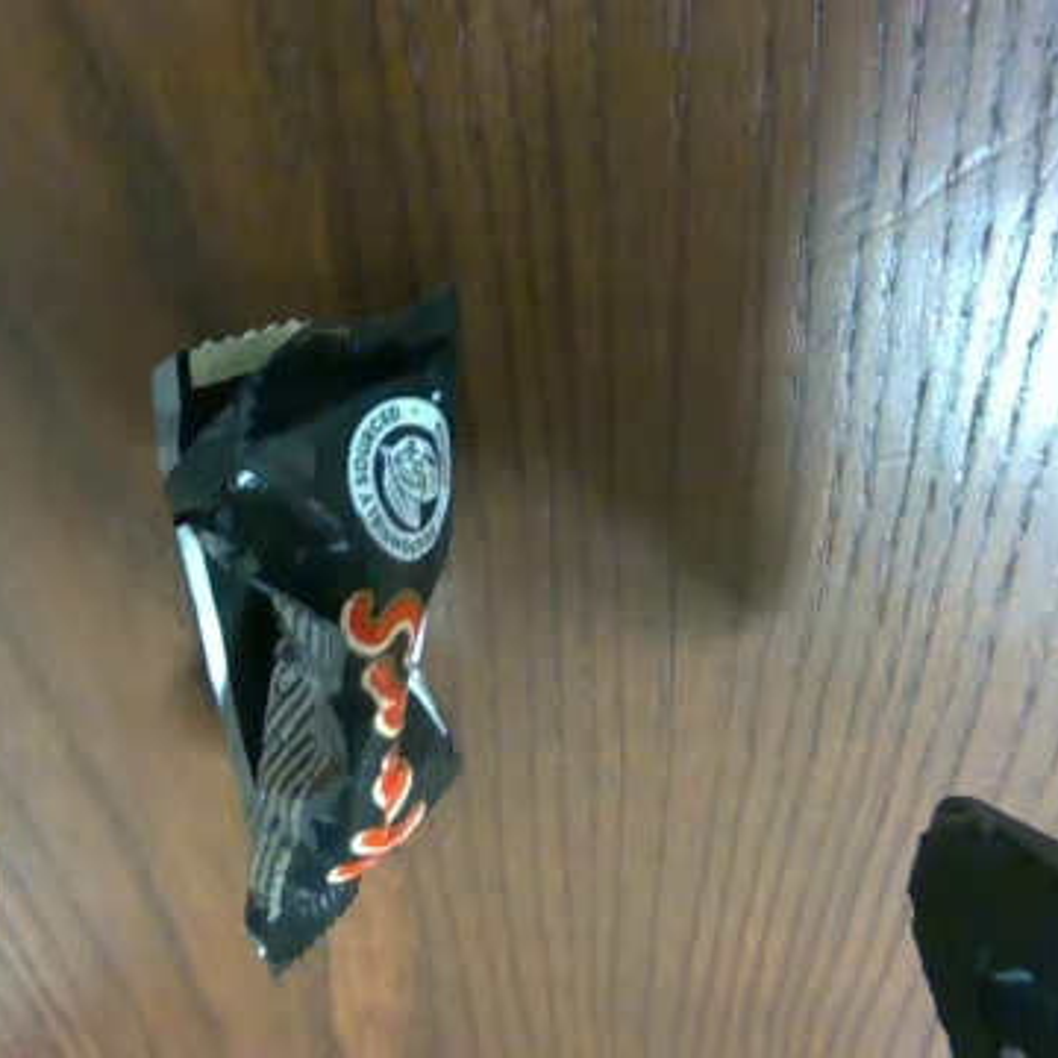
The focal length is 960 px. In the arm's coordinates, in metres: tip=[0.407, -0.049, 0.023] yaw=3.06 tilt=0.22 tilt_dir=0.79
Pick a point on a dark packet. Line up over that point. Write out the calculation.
Dark packet: at (301, 407)
Where the gripper would land: (486, 643)
Error right in the image ≈ -0.015 m
Error up in the image ≈ 0.043 m
Image right, in the arm's axes = (cos(yaw), sin(yaw)) = (cos(3.06), sin(3.06)) = (-0.997, 0.082)
Image up, in the arm's axes = (-sin(yaw), cos(yaw)) = (-0.082, -0.997)
Move = error right * image right + error up * image up = -0.015 * (-0.997, 0.082) + 0.043 * (-0.082, -0.997) = (0.011, -0.044) m
Goal = tip + move = (0.407, -0.049) + (0.011, -0.044) = (0.418, -0.093) m
Length of the move = sqrt(0.011^2 + (-0.044)^2) = 0.045 m
Lined up to begin with (within 0.02 m)? 0.045 >= 0.02, so no
